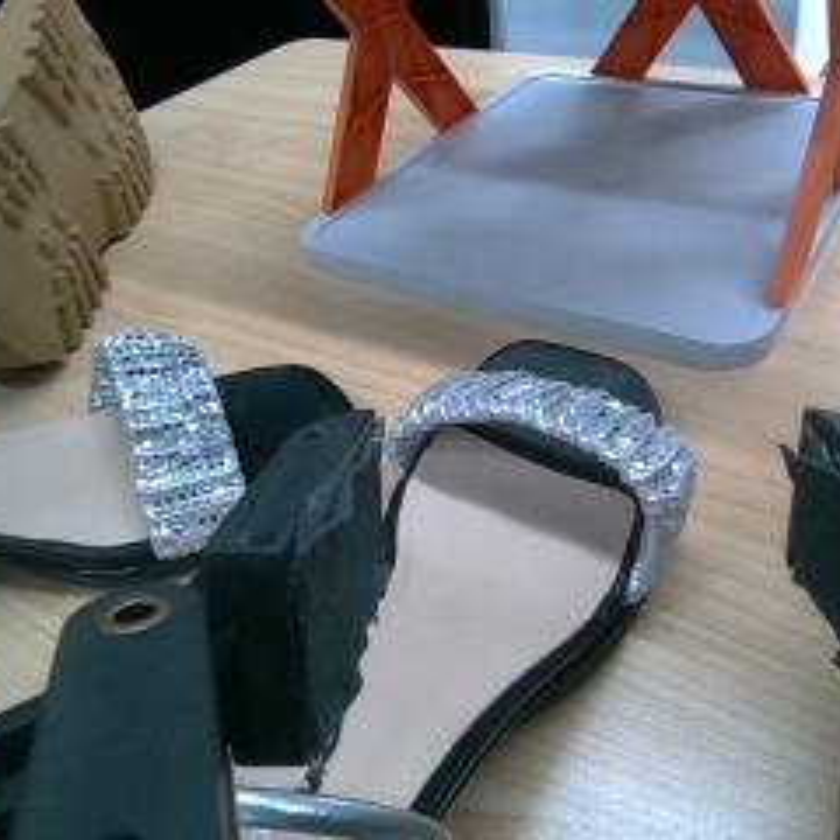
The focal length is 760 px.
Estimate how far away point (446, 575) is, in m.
0.211
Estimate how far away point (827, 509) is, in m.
0.094
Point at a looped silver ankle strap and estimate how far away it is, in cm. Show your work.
Location: (152, 376)
Edge pixels: (134, 452), (221, 414)
Size in the image = sqrt((221 - 134)**2 + (452 - 414)**2) = 95 px
Physical size ~ 2.9 cm
Distance = focal length * physical size / size in the image = 760 * 2.9 / 95 = 23.2 cm
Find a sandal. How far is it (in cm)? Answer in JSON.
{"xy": [537, 505], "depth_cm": 23.2}
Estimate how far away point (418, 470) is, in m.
0.248
